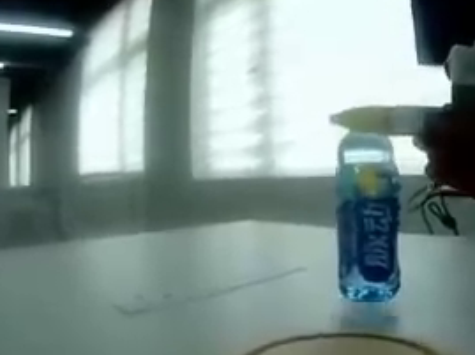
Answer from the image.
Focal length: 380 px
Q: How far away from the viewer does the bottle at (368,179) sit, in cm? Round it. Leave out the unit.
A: 38
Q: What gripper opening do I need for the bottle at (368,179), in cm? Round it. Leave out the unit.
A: 6
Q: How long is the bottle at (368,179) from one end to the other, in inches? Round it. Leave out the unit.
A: 7
